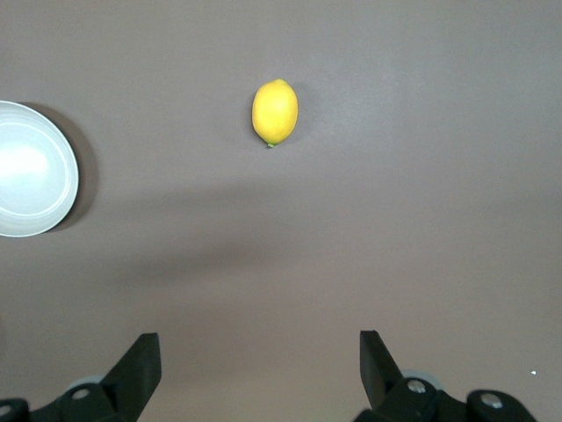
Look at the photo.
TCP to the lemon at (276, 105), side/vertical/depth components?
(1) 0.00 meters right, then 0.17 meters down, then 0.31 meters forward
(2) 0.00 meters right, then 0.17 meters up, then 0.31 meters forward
2
